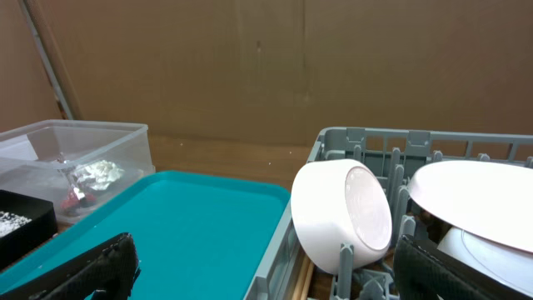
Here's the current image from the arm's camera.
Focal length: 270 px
remaining stroke from the fingertips to the black tray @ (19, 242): 20.5 cm.
required lateral move for the black tray: Left.
